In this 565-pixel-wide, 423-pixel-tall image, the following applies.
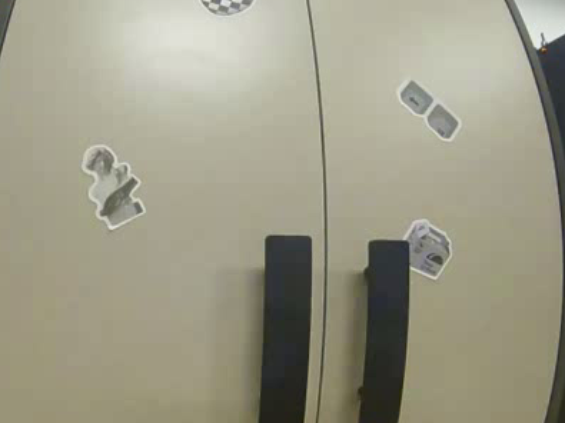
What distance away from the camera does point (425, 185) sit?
1.120ft

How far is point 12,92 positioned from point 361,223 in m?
0.269

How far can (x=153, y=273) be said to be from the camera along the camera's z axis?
0.910 feet

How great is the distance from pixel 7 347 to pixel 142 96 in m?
0.213

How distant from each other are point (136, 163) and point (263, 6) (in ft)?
0.598

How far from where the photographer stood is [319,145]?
1.063ft

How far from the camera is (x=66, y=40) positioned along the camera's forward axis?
28.9 centimetres

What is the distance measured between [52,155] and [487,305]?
349 mm

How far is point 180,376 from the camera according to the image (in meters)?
0.269

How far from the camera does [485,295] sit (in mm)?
340

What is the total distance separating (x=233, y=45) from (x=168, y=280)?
202mm

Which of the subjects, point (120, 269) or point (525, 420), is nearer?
point (120, 269)

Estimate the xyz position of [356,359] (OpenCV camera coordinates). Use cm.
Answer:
(5.5, 11.5, 30.3)

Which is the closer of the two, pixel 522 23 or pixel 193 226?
pixel 193 226

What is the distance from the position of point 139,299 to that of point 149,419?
0.092 meters

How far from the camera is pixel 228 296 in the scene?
0.943 ft

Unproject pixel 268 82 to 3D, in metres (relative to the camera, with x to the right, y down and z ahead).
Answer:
(-0.007, -0.108, 0.324)

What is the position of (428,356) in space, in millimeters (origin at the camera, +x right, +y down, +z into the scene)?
(114, 120, 318)

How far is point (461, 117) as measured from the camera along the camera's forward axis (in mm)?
364

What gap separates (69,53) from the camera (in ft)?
0.944

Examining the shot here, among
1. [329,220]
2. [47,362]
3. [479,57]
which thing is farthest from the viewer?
[479,57]

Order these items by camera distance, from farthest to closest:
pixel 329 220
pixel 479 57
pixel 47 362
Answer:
pixel 479 57 > pixel 329 220 > pixel 47 362

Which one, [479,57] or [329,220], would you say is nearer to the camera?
[329,220]
